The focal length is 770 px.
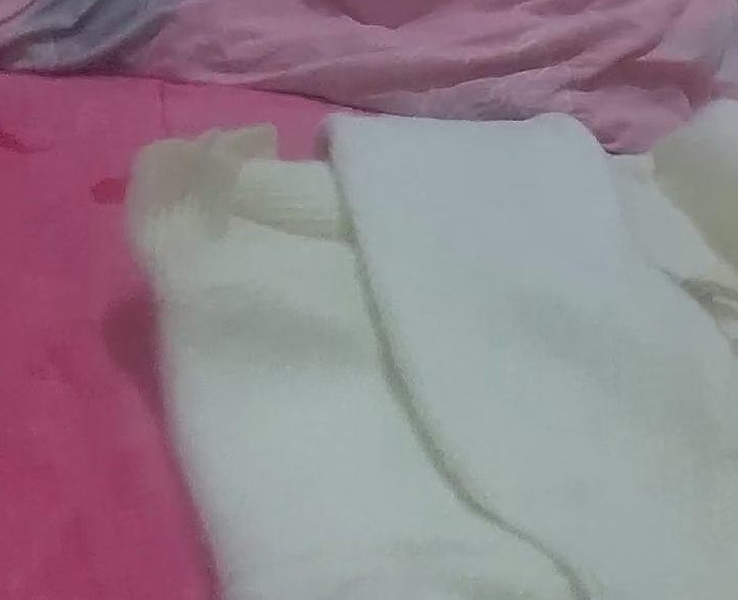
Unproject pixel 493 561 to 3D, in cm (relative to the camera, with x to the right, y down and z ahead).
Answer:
(3.0, 6.3, 17.6)

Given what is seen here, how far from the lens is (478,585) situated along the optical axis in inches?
6.61

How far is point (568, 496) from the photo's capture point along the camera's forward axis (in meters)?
0.203

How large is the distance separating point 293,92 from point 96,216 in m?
0.258

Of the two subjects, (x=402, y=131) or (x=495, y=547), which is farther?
(x=402, y=131)

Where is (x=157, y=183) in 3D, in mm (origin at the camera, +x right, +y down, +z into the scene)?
(-69, -40, 246)

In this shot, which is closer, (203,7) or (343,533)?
(343,533)

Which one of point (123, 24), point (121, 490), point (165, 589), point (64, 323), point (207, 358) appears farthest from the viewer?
point (123, 24)

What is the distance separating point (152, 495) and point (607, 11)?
592mm

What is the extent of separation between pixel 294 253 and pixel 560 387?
0.101 m

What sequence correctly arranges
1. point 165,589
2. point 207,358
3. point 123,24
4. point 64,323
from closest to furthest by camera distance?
point 165,589 → point 207,358 → point 64,323 → point 123,24

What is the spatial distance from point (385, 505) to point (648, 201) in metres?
0.308

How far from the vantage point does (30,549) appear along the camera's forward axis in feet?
0.551

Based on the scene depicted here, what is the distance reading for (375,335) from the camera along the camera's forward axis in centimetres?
25.2

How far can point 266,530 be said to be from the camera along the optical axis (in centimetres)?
17.9

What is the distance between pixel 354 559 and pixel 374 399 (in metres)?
0.064

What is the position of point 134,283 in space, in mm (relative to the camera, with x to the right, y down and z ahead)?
(-91, -8, 291)

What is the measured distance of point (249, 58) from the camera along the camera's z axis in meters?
0.554

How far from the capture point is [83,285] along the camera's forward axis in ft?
0.936

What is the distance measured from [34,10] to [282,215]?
0.407 meters

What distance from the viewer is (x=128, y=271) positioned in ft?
0.986

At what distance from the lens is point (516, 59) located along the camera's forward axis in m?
0.594
